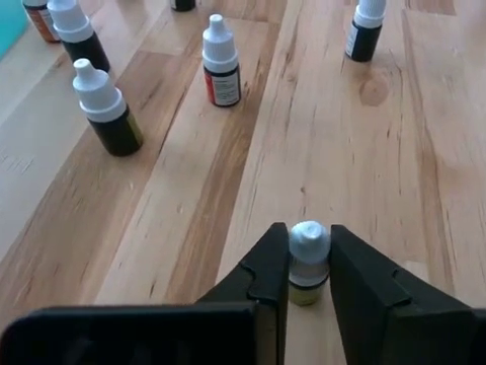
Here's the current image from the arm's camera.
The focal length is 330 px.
- Splitting the image with a vertical line between the small bottle at (104, 105) and the tiny white-capped bottle at (309, 233), is the small bottle at (104, 105) in the right or left part?
- left
- If the tiny white-capped bottle at (309, 233) is handed over to where the small bottle at (104, 105) sits, which way does it travel in the image, right or left?
- left
- In a top-to-bottom list of what's in the photo, would the tiny white-capped bottle at (309, 233) be placed ahead of the small bottle at (104, 105)?
- no
- With y measured upward from the image's bottom edge, which of the small bottle at (104, 105) or the tiny white-capped bottle at (309, 233) comes first when sorting by y ascending?
- the tiny white-capped bottle
